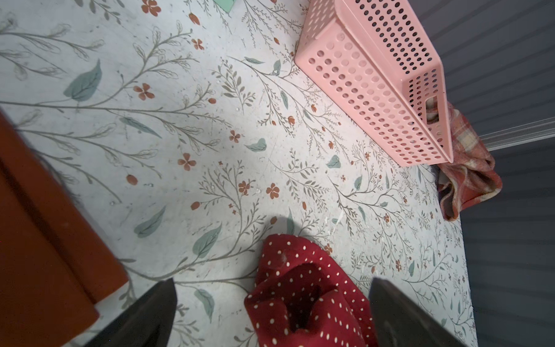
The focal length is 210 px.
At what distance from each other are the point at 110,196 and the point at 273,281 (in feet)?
0.46

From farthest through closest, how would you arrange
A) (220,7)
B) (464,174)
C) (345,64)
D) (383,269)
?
1. (464,174)
2. (383,269)
3. (345,64)
4. (220,7)

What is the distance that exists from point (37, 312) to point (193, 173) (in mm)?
113

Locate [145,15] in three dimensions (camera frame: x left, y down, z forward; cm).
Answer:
(11.6, -13.0, 17.6)

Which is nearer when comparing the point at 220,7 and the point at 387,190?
the point at 220,7

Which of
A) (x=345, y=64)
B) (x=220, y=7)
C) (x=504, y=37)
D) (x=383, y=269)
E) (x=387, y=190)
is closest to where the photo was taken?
(x=220, y=7)

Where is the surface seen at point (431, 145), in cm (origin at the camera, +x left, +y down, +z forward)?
(-25.5, -4.4, 35.4)

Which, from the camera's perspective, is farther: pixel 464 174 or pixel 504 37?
pixel 464 174

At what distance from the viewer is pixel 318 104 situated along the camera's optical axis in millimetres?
306

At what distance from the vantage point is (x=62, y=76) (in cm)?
13.4

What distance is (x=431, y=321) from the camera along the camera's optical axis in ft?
0.23

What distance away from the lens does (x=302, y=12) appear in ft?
1.07

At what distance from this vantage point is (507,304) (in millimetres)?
530

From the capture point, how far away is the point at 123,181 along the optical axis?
0.14 meters

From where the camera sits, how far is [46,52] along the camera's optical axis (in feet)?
0.43

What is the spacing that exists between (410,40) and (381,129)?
0.23 m

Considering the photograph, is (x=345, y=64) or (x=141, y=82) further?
(x=345, y=64)

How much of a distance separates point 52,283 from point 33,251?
0.02m

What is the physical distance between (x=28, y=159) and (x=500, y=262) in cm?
89.1

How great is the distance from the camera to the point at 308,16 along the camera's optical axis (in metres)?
0.31

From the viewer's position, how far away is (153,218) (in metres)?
0.15

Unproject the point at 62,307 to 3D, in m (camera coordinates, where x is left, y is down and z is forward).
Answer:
(0.115, 0.067, 0.106)

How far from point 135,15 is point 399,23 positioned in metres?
0.47
